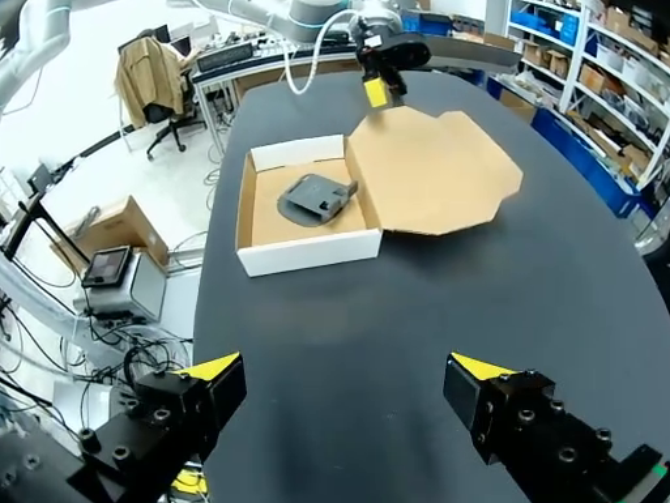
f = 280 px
From the camera's viewpoint, the farther of the surface at (568, 346) and the surface at (469, 158) is the surface at (469, 158).
From the camera's viewpoint, the farther of the surface at (449, 447) and the surface at (243, 150) is the surface at (243, 150).
The camera sees the surface at (515, 225) at a depth of 31 cm.
The range from the camera to the surface at (419, 160) is 31 cm.
Measured point to point, the surface at (285, 205) and the surface at (515, 225) are 30 cm apart.
Measured from the camera, the surface at (285, 205) is 34 cm away.
As the crow flies, the surface at (243, 150) to the surface at (419, 160) is 31 cm.
